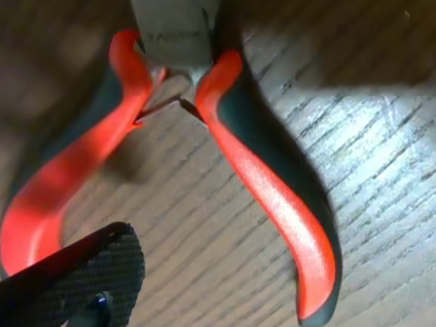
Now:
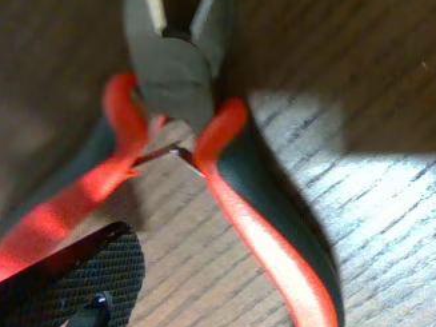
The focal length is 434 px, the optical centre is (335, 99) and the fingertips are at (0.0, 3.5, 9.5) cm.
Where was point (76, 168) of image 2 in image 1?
[83, 124]
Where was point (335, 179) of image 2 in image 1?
[328, 127]
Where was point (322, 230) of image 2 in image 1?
[317, 177]
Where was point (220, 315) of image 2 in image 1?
[225, 265]
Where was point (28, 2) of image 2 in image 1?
out of view
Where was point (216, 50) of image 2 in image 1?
[212, 1]
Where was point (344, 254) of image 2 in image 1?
[339, 200]
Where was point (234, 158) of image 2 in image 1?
[233, 108]
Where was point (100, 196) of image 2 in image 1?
[106, 152]
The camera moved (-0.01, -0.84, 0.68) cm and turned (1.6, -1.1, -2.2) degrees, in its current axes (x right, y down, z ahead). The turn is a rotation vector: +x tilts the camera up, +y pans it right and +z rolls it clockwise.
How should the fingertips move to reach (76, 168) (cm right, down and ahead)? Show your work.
Same point in image 1: (83, 124)
Lens distortion: small
Without the rotation = (83, 124) rotated by (-1.6, 1.1, 2.2) degrees = (93, 126)
Shift in y = 126 - 168 = -42 px
Pixels from centre = 126 - 99 = 27 px
Depth = (focal length * move down - pixels from centre * move ahead) / shift = (434 * (-0.84) - 27 * 0.68) / (-42) = (-364.56 - 18.36) / (-42) = -382.92 / (-42) = 9.1 cm
Right of the camera = (x - centre x) * depth / focal length = (76 - 335) * 9.1 / 434 = -5.4 cm
Down from the camera = (y - centre y) * depth / focal length = (168 - 99) * 9.1 / 434 = 1.4 cm
Offset = (right, down, depth) - fingertips = (-5.4, 1.4, 9.1) - (0.0, 3.5, 9.5) = (-5.4, -2.1, -0.4) cm
Between the fingers? no
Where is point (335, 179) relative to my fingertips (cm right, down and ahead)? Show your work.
Same point in image 1: (328, 127)
Lens distortion: small
Without the rotation = (328, 127) rotated by (-1.6, 1.1, 2.2) degrees = (335, 139)
Shift in y = 139 - 179 = -40 px
Pixels from centre = 139 - 99 = 40 px
Depth = (focal length * move down - pixels from centre * move ahead) / shift = (434 * (-0.84) - 40 * 0.68) / (-40) = (-364.56 - 27.2) / (-40) = -391.76 / (-40) = 9.8 cm
Right of the camera = (x - centre x) * depth / focal length = (335 - 335) * 9.8 / 434 = 0.0 cm
Down from the camera = (y - centre y) * depth / focal length = (179 - 99) * 9.8 / 434 = 1.8 cm
Offset = (right, down, depth) - fingertips = (0.0, 1.8, 9.8) - (0.0, 3.5, 9.5) = (0.0, -1.7, 0.3) cm
Between the fingers? maybe
